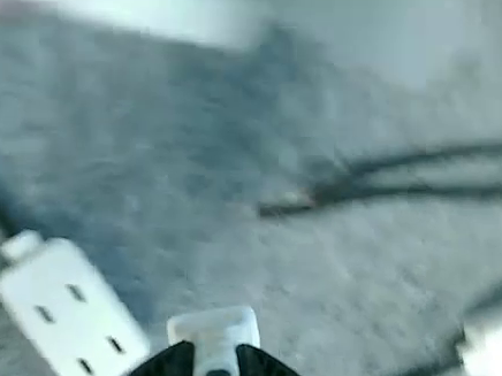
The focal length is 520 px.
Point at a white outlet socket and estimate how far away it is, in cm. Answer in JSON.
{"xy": [70, 317], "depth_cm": 17.5}
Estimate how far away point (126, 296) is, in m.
0.198
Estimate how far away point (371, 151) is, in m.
0.222
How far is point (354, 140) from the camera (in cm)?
22.0
